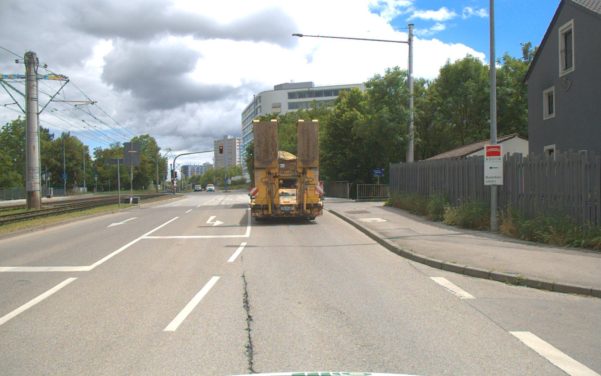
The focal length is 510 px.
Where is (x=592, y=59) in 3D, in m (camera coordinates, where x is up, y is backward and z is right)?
(4.82, -20.33, 11.54)

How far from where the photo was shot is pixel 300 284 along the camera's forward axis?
752cm

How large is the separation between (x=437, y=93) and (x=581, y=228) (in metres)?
25.8

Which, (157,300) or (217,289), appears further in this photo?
(217,289)

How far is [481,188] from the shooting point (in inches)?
555

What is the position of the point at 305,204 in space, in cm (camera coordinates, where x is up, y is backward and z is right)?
(-64, -1723, 2)

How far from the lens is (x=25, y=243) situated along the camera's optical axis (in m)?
12.7

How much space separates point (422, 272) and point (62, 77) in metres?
25.8

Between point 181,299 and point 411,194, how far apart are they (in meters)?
14.9

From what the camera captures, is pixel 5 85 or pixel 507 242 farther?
pixel 5 85

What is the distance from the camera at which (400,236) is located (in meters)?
12.4

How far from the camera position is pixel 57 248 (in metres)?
11.7

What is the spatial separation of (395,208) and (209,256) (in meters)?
12.9

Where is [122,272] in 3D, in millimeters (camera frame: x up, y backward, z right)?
(-1417, -8555, -3091)

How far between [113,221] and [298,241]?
10611mm

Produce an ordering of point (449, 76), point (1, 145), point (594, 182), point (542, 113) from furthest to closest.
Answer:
1. point (1, 145)
2. point (449, 76)
3. point (542, 113)
4. point (594, 182)

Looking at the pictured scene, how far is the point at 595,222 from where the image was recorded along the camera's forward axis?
10412 mm

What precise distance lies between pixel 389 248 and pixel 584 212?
418 cm

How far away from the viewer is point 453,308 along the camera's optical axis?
6.17m

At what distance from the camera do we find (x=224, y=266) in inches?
362

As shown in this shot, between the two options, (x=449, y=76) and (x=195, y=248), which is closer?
(x=195, y=248)

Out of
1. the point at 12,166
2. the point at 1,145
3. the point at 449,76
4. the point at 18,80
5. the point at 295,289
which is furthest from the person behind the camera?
the point at 1,145

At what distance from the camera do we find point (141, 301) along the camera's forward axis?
6495mm
